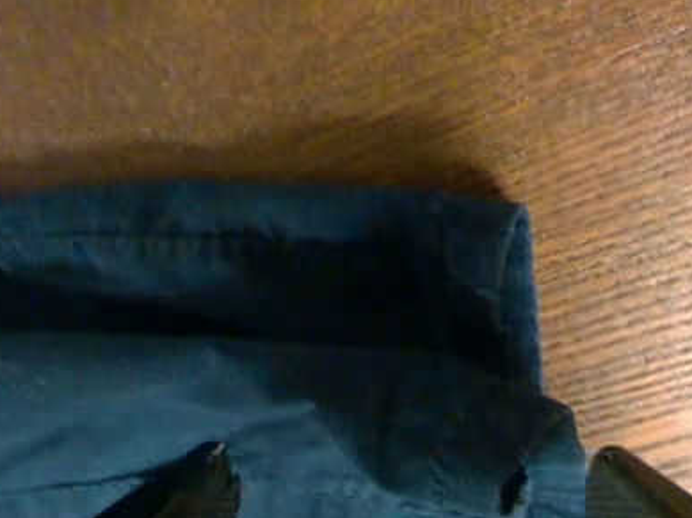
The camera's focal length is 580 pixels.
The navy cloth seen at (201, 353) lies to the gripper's left.
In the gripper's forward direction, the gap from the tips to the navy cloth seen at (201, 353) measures 30 mm.
